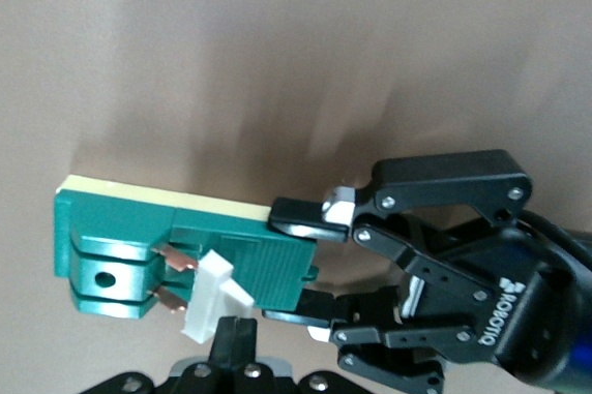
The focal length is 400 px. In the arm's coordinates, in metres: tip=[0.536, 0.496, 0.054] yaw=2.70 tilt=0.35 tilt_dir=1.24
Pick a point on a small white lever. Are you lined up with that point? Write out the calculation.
Small white lever: at (207, 296)
Where the gripper would land: (237, 291)
Offset right in the picture ≈ -0.011 m
Offset up in the picture ≈ 0.023 m
Picture right, in the arm's axes = (cos(yaw), sin(yaw)) = (cos(2.70), sin(2.70)) = (-0.904, 0.427)
Picture up, in the arm's axes = (-sin(yaw), cos(yaw)) = (-0.427, -0.904)
Move = offset right · picture right + offset up · picture up = -0.011 · (-0.904, 0.427) + 0.023 · (-0.427, -0.904) = (0.000, -0.025) m
Goal = tip + move = (0.536, 0.496) + (0.000, -0.025) = (0.536, 0.471) m
Length of the move = √(0.000² + (-0.025)²) = 0.025 m
Lined up (within 0.02 m)? 0.025 ≥ 0.02, so no
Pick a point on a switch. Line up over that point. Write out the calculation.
Switch: at (115, 249)
Where the gripper would land: (237, 291)
Offset right in the picture ≈ -0.046 m
Offset up in the picture ≈ 0.039 m
Picture right, in the arm's axes = (cos(yaw), sin(yaw)) = (cos(2.70), sin(2.70)) = (-0.904, 0.427)
Picture up, in the arm's axes = (-sin(yaw), cos(yaw)) = (-0.427, -0.904)
Move = offset right · picture right + offset up · picture up = -0.046 · (-0.904, 0.427) + 0.039 · (-0.427, -0.904) = (0.025, -0.055) m
Goal = tip + move = (0.536, 0.496) + (0.025, -0.055) = (0.561, 0.441) m
Length of the move = √(0.025² + (-0.055)²) = 0.060 m
Lined up to begin with (within 0.02 m)? 0.060 ≥ 0.02, so no
